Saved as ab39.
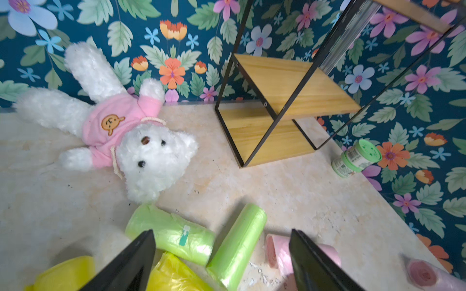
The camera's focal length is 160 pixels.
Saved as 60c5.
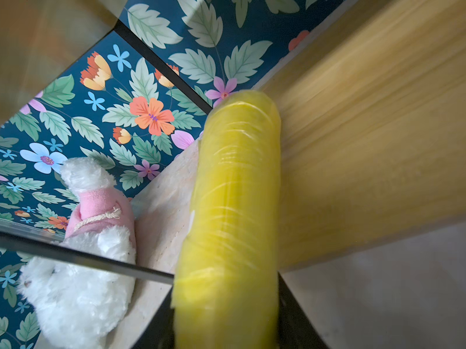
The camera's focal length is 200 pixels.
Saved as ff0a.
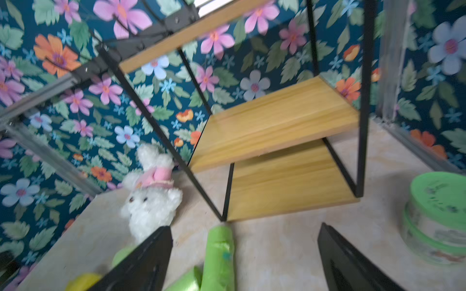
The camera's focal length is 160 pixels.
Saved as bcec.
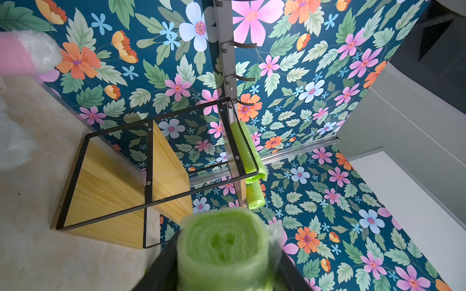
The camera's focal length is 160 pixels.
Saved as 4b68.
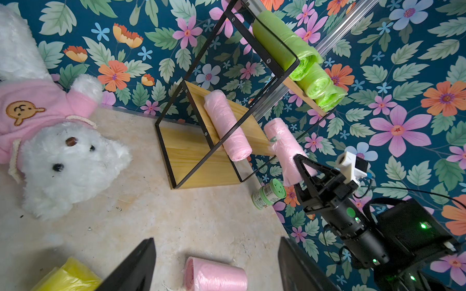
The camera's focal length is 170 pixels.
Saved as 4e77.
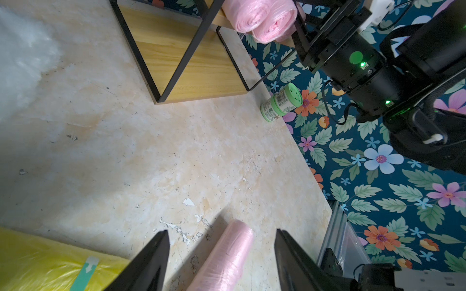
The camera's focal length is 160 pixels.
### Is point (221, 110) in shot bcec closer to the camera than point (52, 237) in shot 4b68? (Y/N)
N

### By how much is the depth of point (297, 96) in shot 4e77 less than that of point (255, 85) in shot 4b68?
9.9 in

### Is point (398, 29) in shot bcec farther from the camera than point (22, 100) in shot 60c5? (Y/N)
Y

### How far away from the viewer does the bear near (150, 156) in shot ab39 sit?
Approximately 10.6 in

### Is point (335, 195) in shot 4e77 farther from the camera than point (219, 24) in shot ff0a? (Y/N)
Y

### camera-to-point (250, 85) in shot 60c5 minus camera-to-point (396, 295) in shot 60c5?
Approximately 8.9 in

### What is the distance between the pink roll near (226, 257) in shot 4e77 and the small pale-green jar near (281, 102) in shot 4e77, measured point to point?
Approximately 15.2 in

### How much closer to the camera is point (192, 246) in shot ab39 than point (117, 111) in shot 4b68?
7.9 in

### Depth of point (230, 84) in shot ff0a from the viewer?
Approximately 19.3 in

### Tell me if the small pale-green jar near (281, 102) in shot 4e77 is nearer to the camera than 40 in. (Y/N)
Y

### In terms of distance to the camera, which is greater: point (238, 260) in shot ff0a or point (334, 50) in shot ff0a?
Point (334, 50) in shot ff0a

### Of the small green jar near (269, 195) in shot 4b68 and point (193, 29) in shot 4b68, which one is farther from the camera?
The small green jar near (269, 195) in shot 4b68

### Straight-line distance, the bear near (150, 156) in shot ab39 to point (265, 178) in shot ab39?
Approximately 11.1 in

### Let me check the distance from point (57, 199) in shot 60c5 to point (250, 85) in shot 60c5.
Approximately 22.0 in

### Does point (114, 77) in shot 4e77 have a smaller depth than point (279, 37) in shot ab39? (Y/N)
Y

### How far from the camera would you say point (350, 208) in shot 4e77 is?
Approximately 24.1 in

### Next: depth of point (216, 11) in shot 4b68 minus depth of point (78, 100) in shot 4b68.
Approximately 6.3 in

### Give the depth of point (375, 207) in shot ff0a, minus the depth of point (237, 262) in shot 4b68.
-5.7 in

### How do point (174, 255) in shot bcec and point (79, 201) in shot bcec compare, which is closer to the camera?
Point (174, 255) in shot bcec

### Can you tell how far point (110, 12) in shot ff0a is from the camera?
Approximately 15.8 in

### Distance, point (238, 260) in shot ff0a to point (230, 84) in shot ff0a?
Approximately 16.4 in

